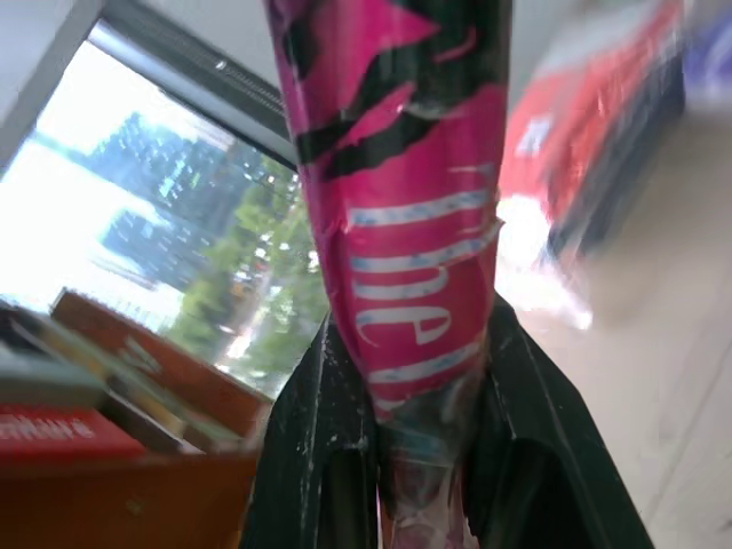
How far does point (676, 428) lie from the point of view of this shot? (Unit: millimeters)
212 millimeters
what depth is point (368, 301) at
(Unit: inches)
2.2 inches
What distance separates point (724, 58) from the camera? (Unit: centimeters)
28.6 centimeters
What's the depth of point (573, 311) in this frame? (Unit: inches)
11.4 inches
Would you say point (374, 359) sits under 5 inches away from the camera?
Yes
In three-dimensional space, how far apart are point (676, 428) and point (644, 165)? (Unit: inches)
6.9 inches
